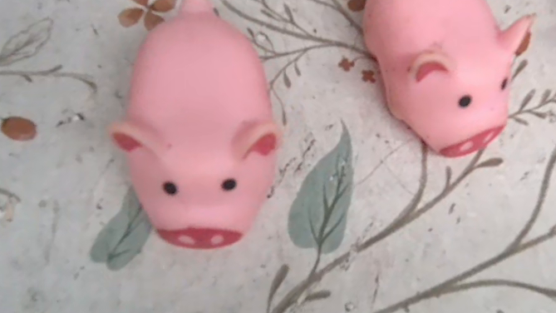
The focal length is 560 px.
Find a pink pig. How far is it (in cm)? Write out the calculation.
Pixel: (199, 135)
Edges: (128, 155), (268, 92)
Size in pixels = sqrt((268 - 128)^2 + (155 - 92)^2) = 154 px
Real size ≈ 3.1 cm
Depth = focal length * real size / size in pixels = 560 * 3.1 / 154 = 11.3 cm
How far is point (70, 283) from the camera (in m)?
0.122
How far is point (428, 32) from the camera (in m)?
0.128
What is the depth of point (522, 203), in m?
0.145
